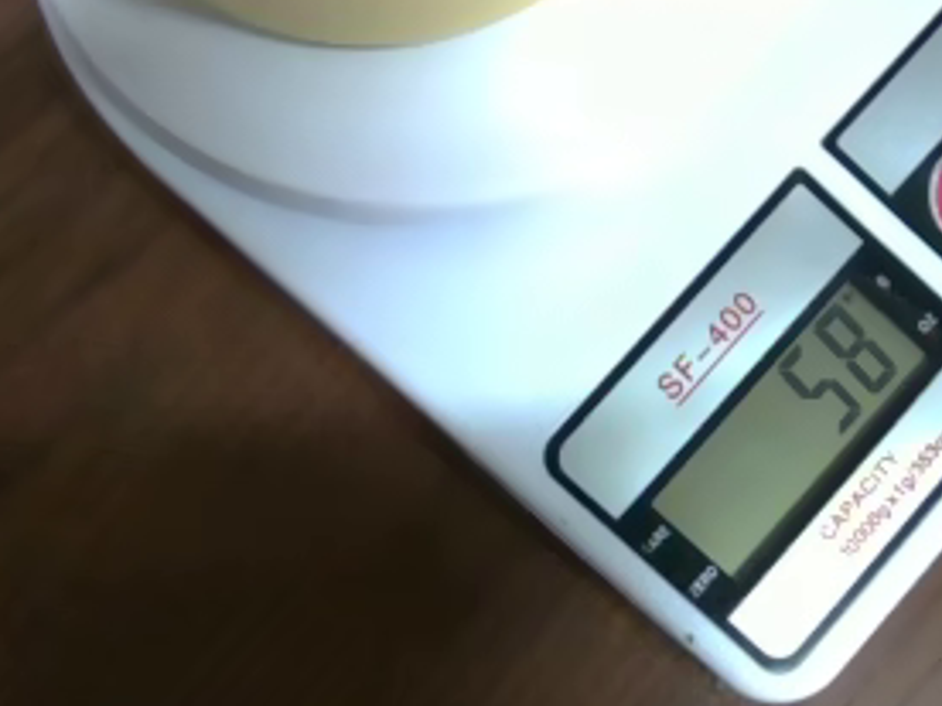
Query: Set the gripper width for the display seen at (844, 363): how wide is it, in cm? Tell me briefly.
Result: About 1.9 cm.
Query: How far does the display seen at (844, 363) sit from the scale seen at (738, 226), in cm? Tell me briefly.
Result: 2.9 cm
Query: Could you tell me how long the display seen at (844, 363) is in the real world, in cm? Answer in a sentence.
Result: My estimate is 5.1 cm.
